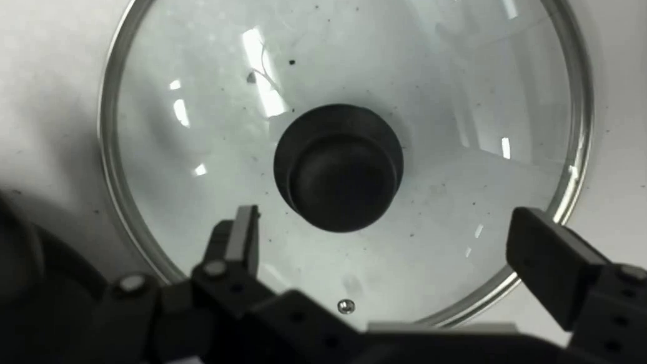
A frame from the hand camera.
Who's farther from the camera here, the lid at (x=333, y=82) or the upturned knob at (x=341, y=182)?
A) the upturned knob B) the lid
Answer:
B
